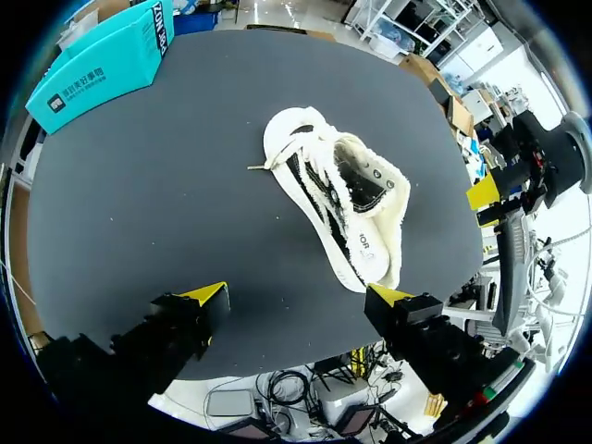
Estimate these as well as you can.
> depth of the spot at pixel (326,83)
~31.2 centimetres
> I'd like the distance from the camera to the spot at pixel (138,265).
~17.6 centimetres
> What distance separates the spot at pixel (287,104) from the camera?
~27.5 centimetres
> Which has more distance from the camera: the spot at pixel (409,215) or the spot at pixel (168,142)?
the spot at pixel (409,215)
